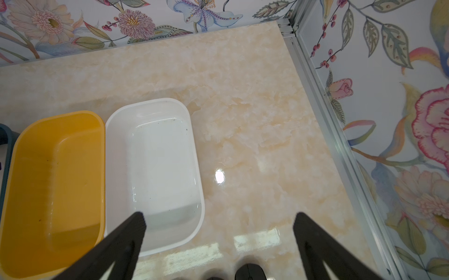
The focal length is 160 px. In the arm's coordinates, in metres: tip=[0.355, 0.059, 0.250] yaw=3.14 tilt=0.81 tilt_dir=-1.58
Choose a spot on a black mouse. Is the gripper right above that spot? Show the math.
Black mouse: at (250, 271)
Going straight down, the gripper lands at: (219, 204)
Gap right in the picture ≈ 0.054 m
Gap up in the picture ≈ -0.101 m
Picture right, in the arm's axes = (cos(yaw), sin(yaw)) = (cos(3.14), sin(3.14)) = (-1.000, 0.002)
Picture up, in the arm's axes = (-sin(yaw), cos(yaw)) = (-0.002, -1.000)
Move = gap right × picture right + gap up × picture up = 0.054 × (-1.000, 0.002) + (-0.101) × (-0.002, -1.000) = (-0.054, 0.101) m
Goal = tip + move = (0.355, 0.059) + (-0.054, 0.101) = (0.301, 0.160) m
Distance to move = √((-0.054)² + 0.101²) = 0.115 m
Lined up (within 0.02 m)? 0.115 ≥ 0.02, so no
